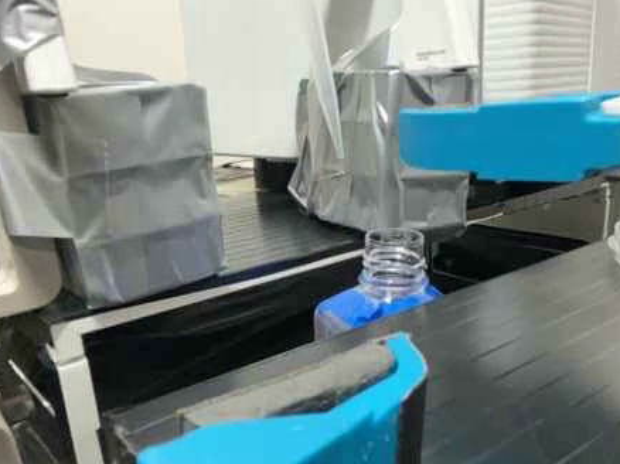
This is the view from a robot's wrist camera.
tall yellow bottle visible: No.
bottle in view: Yes.
